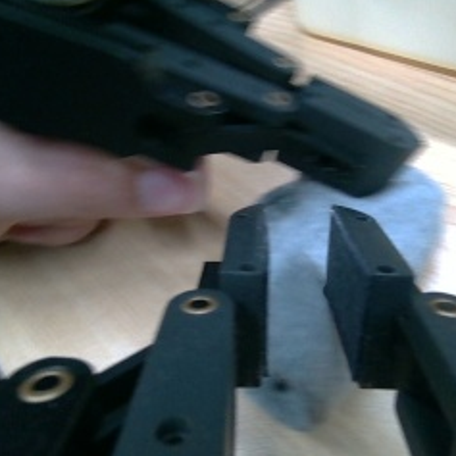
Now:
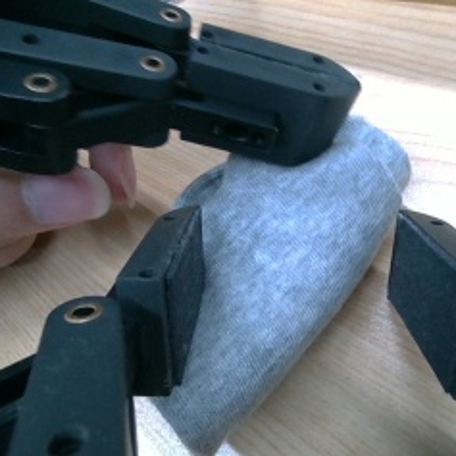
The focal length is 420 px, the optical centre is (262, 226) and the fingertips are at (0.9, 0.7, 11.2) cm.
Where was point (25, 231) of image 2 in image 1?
[124, 215]
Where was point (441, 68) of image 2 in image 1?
out of view
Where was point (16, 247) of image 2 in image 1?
[86, 228]
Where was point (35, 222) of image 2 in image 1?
[138, 208]
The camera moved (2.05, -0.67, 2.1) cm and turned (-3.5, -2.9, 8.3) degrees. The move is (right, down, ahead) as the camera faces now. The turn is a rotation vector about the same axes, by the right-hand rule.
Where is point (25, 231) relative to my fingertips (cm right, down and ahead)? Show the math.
Match in image 1: (124, 215)
Lens distortion: small
Corrected for the turn = (124, 215) rotated by (3.5, 2.9, -8.3) degrees = (145, 208)
Shift in x = 145 - 25 = 120 px
Pixels from centre = 145 - 262 = -117 px
Depth = (focal length * move right - pixels from centre * move ahead) / shift = (420 * 2.05 - (-117) * 2.1) / 120 = (861 - (-245.7)) / 120 = 1106.7 / 120 = 9.2 cm
Right of the camera = (x - centre x) * depth / focal length = (25 - 262) * 9.2 / 420 = -5.2 cm
Down from the camera = (y - centre y) * depth / focal length = (231 - 226) * 9.2 / 420 = 0.1 cm
Offset = (right, down, depth) - fingertips = (-5.2, 0.1, 9.2) - (0.9, 0.7, 11.2) = (-6.1, -0.6, -2.0) cm
If I closed now, would that point be between the fingertips? no
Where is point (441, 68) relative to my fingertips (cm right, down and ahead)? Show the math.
Match in image 1: out of view, so can't triangulate
Depth by eye: about 14.7 cm
Right of the camera = (x - centre x) * depth / focal length = (441 - 262) * 14.7 / 420 = 6.3 cm
Down from the camera = (y - centre y) * depth / focal length = (68 - 226) * 14.7 / 420 = -5.5 cm
Offset = (right, down, depth) - fingertips = (6.3, -5.5, 14.7) - (0.9, 0.7, 11.2) = (5.4, -6.2, 3.5) cm
If I closed now, would that point be between the fingertips? no
